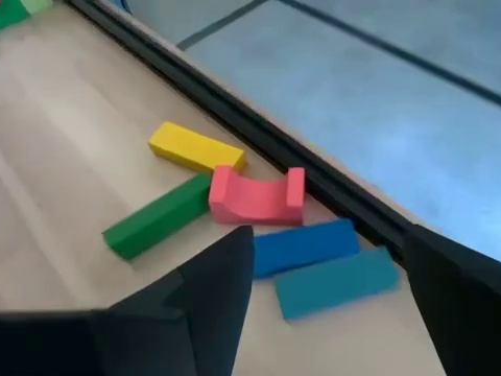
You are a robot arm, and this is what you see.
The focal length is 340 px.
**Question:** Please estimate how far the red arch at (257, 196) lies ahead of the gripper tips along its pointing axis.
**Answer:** ~12.6 centimetres

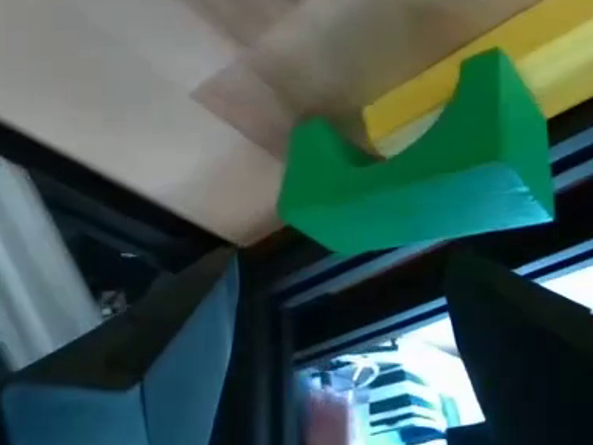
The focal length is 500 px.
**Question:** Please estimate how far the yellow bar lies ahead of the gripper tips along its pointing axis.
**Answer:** ~2.4 centimetres

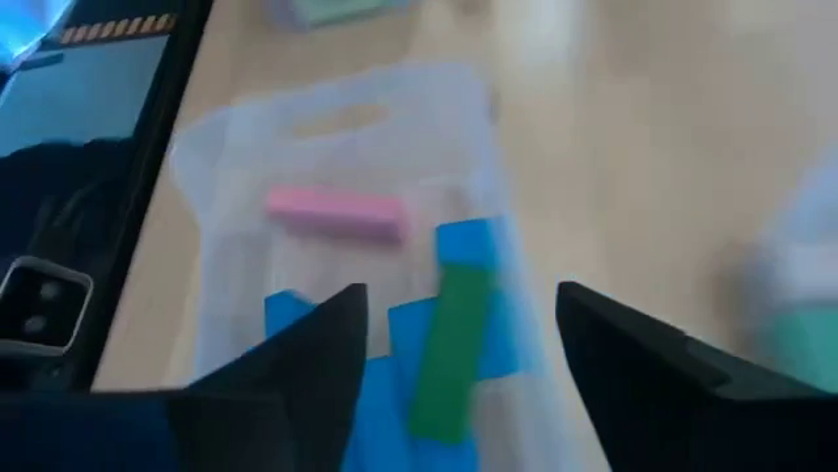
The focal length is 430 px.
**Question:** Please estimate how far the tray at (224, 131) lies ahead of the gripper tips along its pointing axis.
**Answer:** ~20.6 centimetres

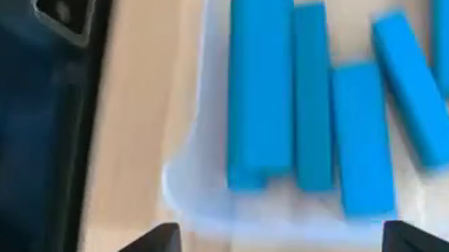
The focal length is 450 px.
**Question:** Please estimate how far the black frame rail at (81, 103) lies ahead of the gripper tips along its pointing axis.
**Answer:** ~17.3 centimetres

